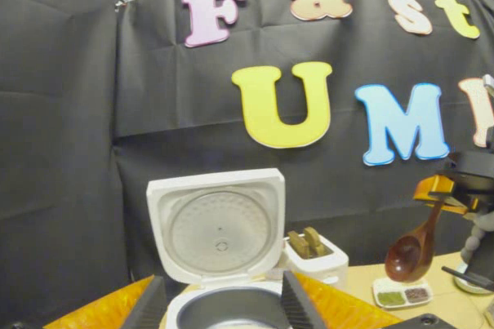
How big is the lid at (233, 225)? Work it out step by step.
Actual size ≈ 25.6 cm
Opposite edges: (153, 233), (283, 221)
Size in pixels = sqrt((283 - 153)^2 + (233 - 221)^2) = 131 px
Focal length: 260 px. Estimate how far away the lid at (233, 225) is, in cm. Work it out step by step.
Depth = focal length * actual size / size in pixels = 260 * 25.6 / 131 = 50.8 cm
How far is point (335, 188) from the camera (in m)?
0.862
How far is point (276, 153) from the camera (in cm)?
90.7
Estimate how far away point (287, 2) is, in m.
0.875
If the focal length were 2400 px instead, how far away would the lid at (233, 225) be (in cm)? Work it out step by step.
Depth = focal length * actual size / size in pixels = 2400 * 25.6 / 131 = 469.0 cm
